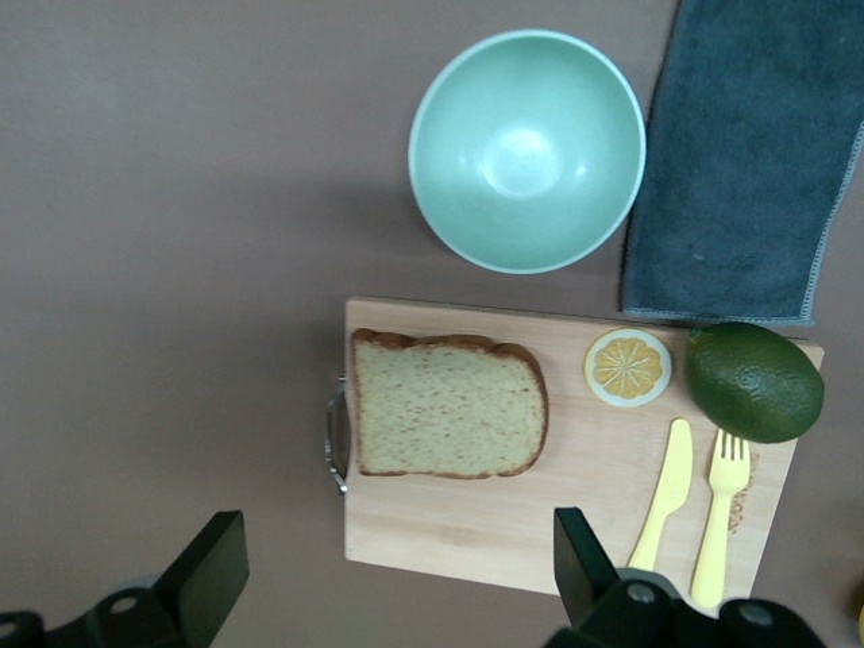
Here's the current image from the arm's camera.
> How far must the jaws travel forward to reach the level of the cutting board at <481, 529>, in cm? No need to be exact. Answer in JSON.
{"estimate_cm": 25}
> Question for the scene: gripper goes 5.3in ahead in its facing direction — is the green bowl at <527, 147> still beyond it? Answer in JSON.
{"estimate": true}
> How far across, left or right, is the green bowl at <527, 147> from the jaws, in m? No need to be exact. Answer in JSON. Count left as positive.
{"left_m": -0.07}
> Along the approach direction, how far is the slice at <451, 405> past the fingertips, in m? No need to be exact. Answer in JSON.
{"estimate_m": 0.22}
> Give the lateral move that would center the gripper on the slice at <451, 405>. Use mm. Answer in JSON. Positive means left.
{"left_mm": -25}
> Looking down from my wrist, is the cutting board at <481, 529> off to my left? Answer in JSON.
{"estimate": false}
